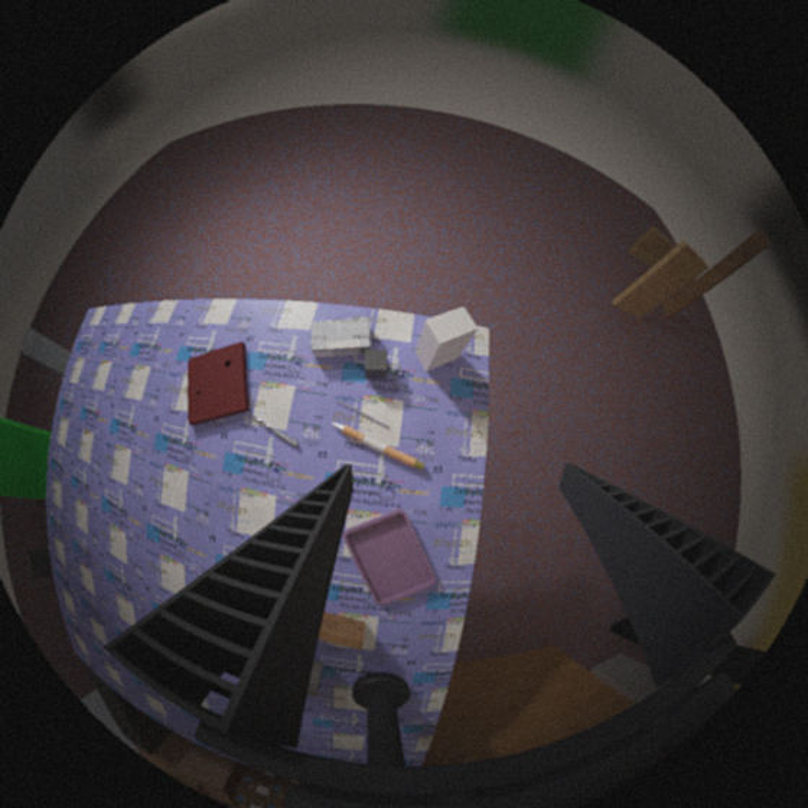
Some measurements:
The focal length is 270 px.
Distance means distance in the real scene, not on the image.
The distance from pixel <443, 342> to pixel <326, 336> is 0.166 metres.
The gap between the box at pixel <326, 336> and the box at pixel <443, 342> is 0.066 metres.
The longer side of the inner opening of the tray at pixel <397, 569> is 0.110 metres.
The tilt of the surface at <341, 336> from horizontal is 0 degrees.
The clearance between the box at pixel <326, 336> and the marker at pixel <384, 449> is 0.099 metres.
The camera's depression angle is 74 degrees.
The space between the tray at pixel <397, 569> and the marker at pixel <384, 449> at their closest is 0.057 metres.
